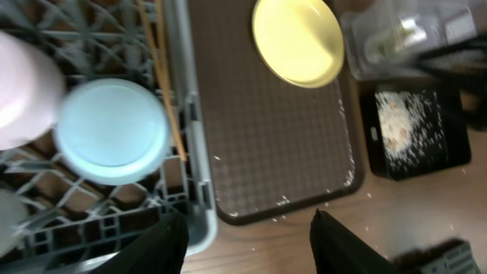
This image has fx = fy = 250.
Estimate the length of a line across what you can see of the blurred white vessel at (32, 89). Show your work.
Actual span ≈ 9.1 cm
Edges: (32, 46), (32, 140)
Span in pixels = 140 - 46 = 94 px
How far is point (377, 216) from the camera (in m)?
0.472
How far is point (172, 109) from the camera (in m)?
0.335
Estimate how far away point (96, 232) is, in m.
0.292
